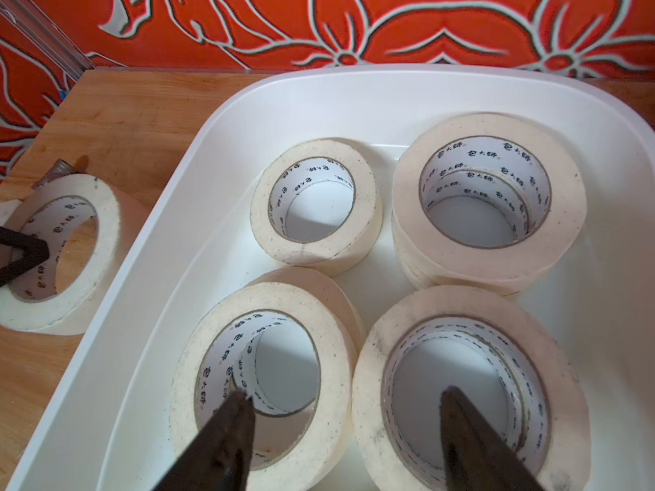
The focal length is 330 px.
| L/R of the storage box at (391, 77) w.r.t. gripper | right |
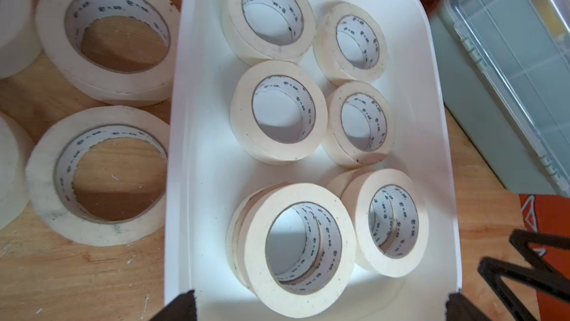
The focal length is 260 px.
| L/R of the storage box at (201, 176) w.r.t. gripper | left |
